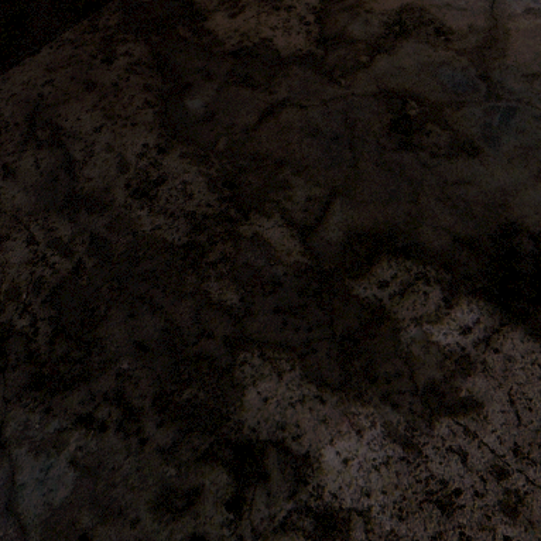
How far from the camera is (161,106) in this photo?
1865 mm

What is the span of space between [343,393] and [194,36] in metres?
1.73

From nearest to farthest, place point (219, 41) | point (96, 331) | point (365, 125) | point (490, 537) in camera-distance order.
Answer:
point (490, 537) → point (96, 331) → point (365, 125) → point (219, 41)

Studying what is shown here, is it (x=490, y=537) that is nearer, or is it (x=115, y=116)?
(x=490, y=537)

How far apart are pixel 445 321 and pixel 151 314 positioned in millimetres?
902

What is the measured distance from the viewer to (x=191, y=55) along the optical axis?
78.4 inches

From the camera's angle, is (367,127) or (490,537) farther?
(367,127)

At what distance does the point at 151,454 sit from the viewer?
1.32 meters

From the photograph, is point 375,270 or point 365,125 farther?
point 365,125

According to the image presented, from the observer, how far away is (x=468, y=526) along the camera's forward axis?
4.14ft

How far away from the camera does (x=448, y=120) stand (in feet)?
5.82

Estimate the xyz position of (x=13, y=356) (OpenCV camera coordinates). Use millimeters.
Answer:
(-846, 280, 1434)

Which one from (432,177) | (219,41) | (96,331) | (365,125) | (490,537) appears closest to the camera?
(490,537)

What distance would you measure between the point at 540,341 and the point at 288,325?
70 centimetres

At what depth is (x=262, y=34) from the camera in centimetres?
203

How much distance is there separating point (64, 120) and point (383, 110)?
1.37 meters

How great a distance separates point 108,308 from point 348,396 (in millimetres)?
796

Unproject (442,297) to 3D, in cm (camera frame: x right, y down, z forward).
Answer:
(51, 7, 149)

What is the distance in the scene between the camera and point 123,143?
1.79 m

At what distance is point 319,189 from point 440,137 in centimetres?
50

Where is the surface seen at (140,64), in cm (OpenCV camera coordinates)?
(-62, -99, 198)

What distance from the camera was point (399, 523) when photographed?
126 cm

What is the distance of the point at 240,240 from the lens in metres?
1.59
